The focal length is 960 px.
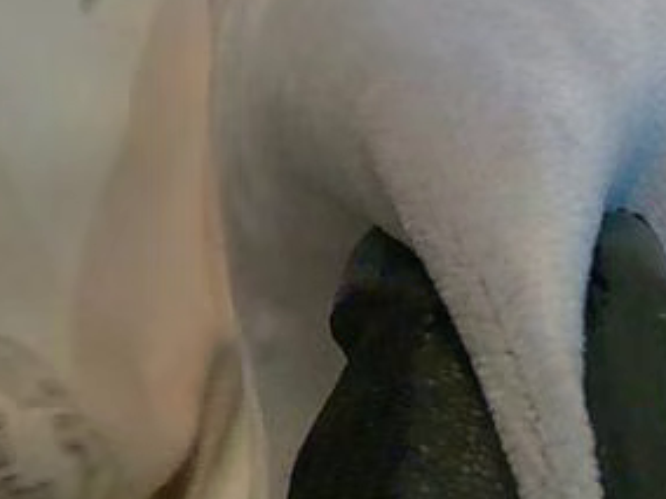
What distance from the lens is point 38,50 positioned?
40.8 centimetres

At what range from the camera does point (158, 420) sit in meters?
0.39

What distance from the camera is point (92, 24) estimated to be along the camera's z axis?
0.49 meters

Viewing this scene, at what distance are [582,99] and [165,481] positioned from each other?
1.087 feet

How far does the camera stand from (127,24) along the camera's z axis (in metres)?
0.55

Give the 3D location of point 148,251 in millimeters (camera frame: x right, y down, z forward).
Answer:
(-84, 1, 463)

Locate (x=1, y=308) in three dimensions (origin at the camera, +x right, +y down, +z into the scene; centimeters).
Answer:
(-10.0, 1.8, 30.9)

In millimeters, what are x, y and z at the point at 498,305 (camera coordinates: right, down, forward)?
(11, 4, 66)

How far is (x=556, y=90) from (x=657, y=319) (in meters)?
0.02

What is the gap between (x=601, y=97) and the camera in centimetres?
7.8

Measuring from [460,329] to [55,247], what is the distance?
31.9 cm

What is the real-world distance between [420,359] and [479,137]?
0.02m

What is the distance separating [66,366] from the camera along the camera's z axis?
13.35 inches

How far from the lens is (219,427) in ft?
1.40

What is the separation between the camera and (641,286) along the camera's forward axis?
0.07m

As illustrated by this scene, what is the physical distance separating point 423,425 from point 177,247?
0.44 metres

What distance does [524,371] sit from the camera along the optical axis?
6.4 centimetres
